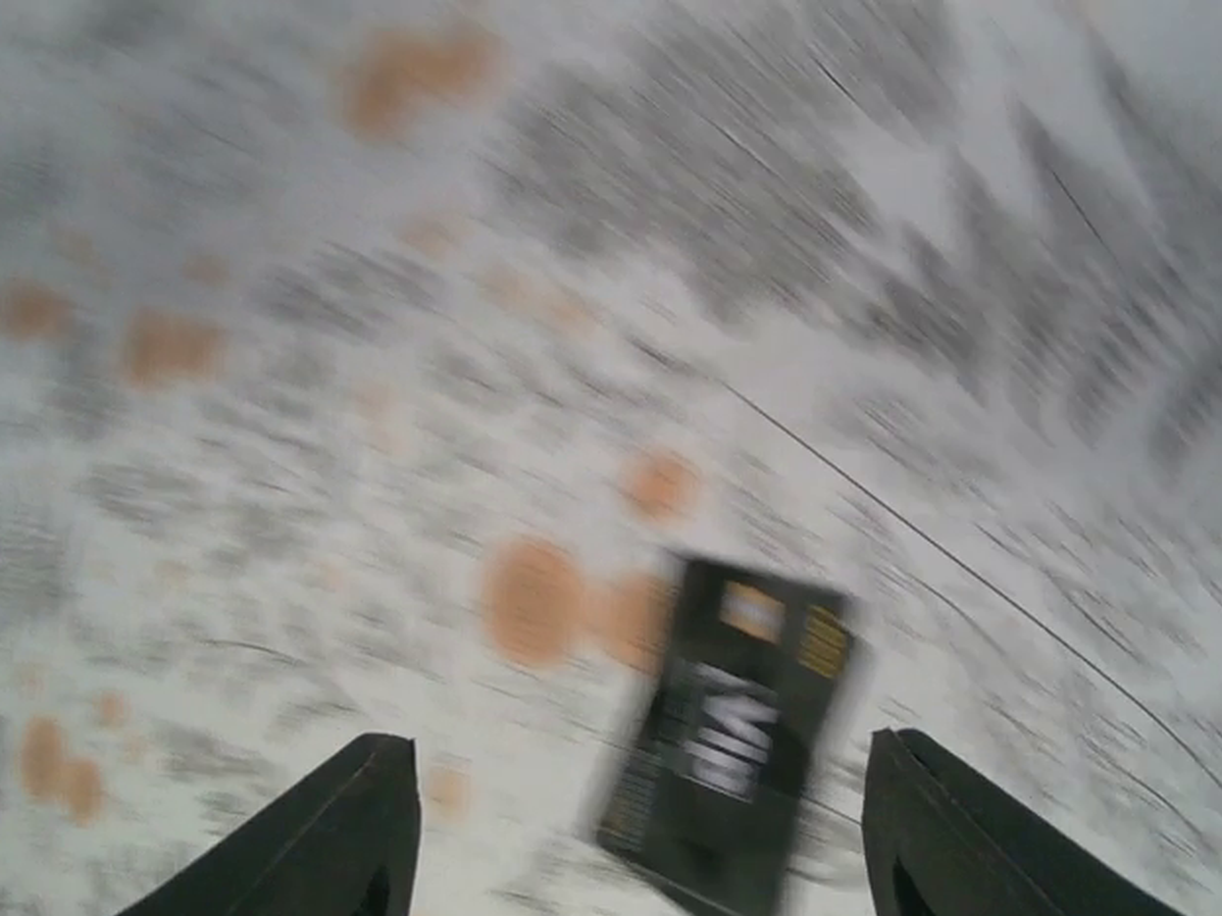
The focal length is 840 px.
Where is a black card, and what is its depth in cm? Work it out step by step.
Location: (760, 652)
Edges: (642, 723), (808, 772)
Size in the image = sqrt((808 - 642)^2 + (772 - 723)^2) = 173 px
Actual size: about 4.8 cm
Distance from the camera = focal length * actual size / size in the image = 840 * 4.8 / 173 = 23.3 cm
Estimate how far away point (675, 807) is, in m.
0.227
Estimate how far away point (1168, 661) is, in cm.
17.6
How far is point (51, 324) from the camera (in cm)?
45.3
